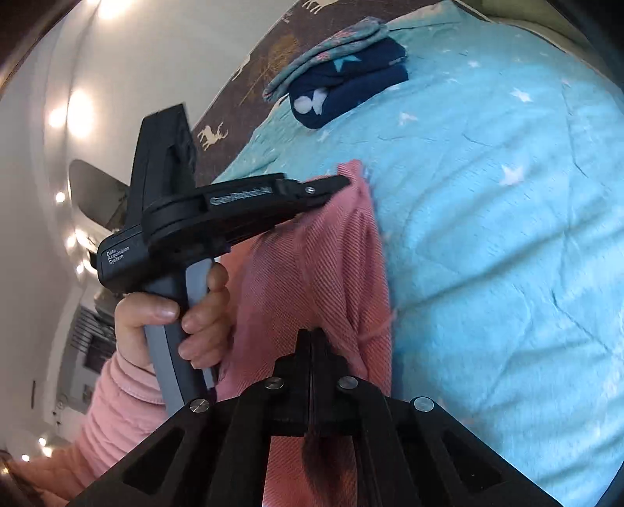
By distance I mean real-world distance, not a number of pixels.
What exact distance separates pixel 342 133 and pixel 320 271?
22.6cm

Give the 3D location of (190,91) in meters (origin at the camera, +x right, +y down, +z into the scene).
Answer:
(-0.719, -1.052, 0.945)

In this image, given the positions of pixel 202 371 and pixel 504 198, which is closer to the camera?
pixel 504 198

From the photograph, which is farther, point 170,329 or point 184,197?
point 170,329

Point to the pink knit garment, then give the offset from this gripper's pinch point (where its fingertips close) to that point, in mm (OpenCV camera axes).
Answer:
(312, 273), offset (-2, -37, -4)

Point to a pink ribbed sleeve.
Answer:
[117,410]

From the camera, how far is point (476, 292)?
0.09m

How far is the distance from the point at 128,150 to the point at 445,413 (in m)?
2.08

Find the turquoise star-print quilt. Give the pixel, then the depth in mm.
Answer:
[488,234], 92 mm

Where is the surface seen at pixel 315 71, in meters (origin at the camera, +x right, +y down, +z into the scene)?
(0.001, -0.275, 0.241)

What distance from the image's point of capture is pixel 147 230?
0.10 m

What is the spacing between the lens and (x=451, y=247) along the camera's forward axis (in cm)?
10.4

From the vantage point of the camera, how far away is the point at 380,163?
0.17m

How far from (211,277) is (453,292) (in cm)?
13.2

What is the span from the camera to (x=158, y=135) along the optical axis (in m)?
0.11

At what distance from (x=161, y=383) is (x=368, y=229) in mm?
167

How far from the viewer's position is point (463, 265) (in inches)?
3.74

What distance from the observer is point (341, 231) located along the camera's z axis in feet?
0.43

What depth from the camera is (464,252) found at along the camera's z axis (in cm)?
9.7
